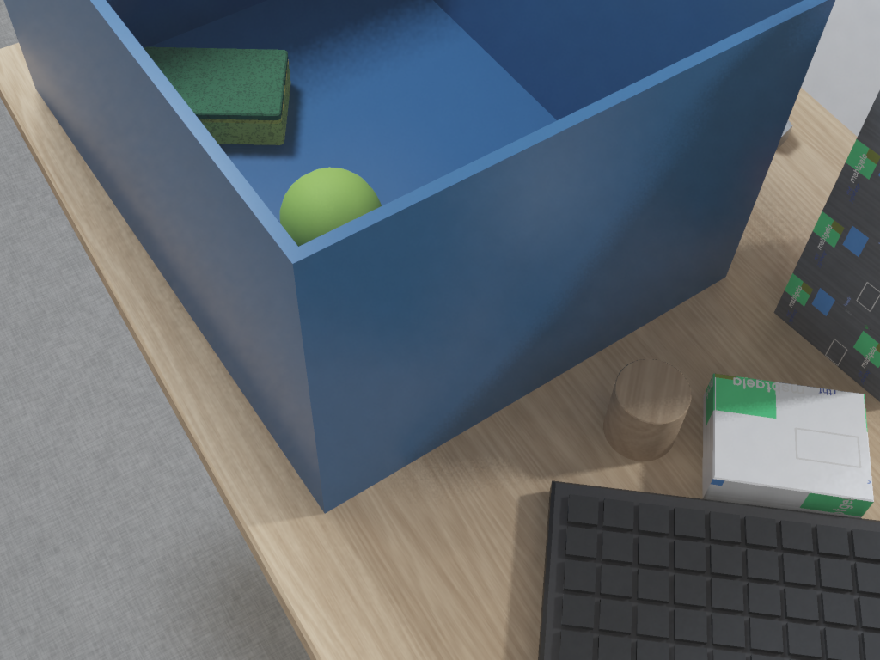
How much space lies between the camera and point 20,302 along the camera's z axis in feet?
4.767

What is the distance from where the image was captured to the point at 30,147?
0.769 meters

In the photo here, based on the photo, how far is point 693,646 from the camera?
550 millimetres

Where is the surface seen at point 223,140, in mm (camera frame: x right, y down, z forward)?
(-148, -130, 750)

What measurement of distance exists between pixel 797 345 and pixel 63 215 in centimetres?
115.9

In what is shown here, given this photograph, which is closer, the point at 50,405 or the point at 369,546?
the point at 369,546

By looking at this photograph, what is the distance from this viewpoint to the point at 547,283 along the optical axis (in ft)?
1.841

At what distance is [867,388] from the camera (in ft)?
2.149

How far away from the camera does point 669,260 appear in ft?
2.075

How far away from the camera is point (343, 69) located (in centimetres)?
80.2

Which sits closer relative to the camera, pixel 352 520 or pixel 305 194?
pixel 352 520

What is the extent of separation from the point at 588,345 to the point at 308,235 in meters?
0.178

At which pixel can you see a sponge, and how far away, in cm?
(231, 90), 74.2 cm

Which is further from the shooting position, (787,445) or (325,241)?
(787,445)

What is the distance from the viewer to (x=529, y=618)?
0.571 m

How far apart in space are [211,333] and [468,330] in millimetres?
173

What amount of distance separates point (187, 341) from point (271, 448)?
0.302 ft

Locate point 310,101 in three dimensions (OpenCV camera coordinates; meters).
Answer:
(-0.092, -0.163, 0.781)

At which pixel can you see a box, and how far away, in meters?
[785, 447], 0.603 meters
